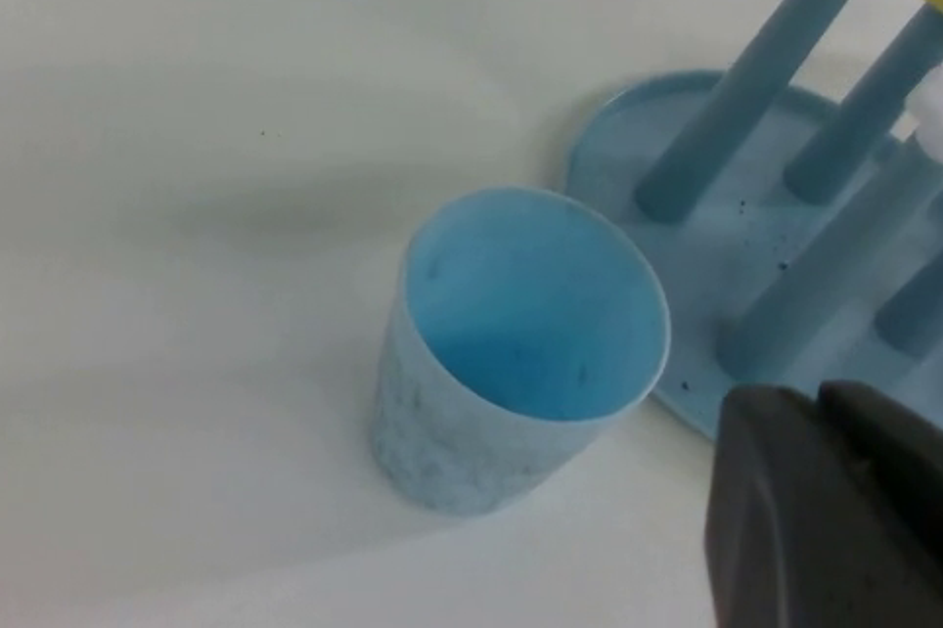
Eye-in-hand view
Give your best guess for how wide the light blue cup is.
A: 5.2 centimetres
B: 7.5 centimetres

B

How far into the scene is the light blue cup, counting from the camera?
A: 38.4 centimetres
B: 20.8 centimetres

A

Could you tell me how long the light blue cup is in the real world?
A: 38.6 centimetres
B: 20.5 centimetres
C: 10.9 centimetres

C

